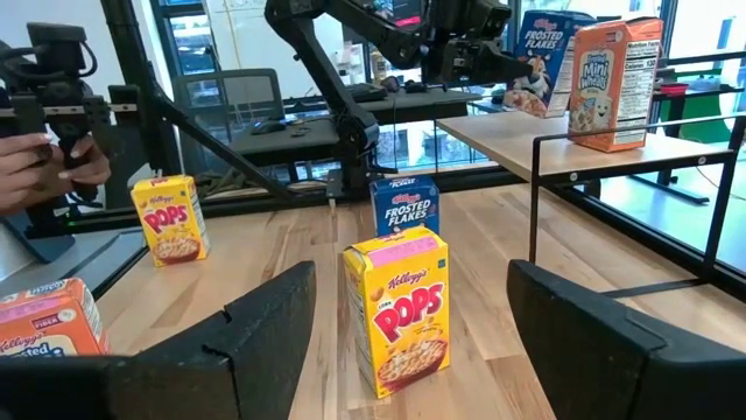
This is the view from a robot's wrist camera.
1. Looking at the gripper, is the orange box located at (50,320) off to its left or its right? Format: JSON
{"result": "left"}
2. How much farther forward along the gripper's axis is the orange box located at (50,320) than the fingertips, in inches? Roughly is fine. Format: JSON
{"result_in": 5}
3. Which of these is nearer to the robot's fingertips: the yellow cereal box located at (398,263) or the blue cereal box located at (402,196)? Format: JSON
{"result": "yellow cereal box"}
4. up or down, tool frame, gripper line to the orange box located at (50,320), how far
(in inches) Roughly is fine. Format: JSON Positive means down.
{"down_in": 4}
